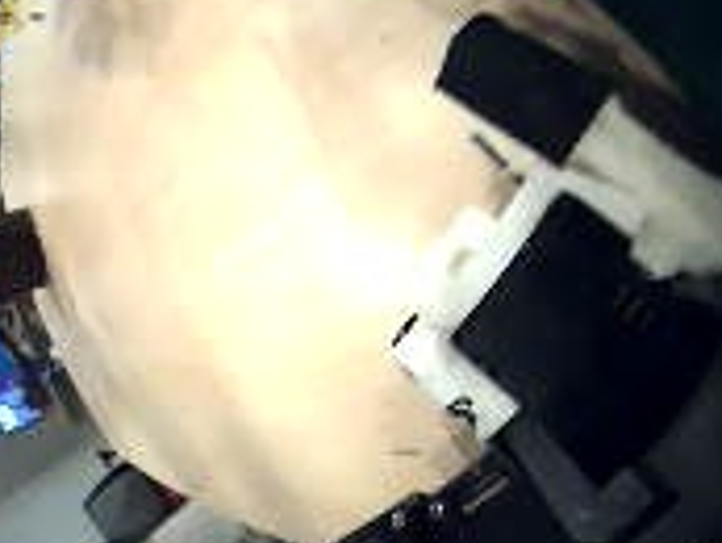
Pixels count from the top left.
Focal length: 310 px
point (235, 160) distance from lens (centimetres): 9
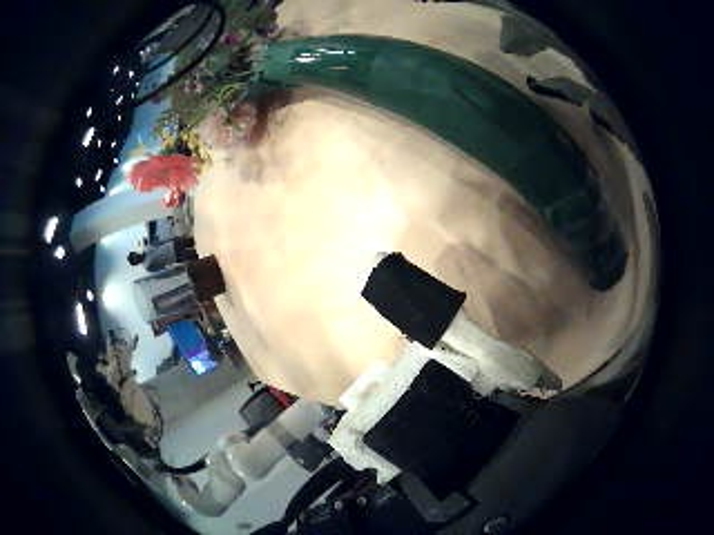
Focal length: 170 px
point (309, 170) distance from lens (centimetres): 13
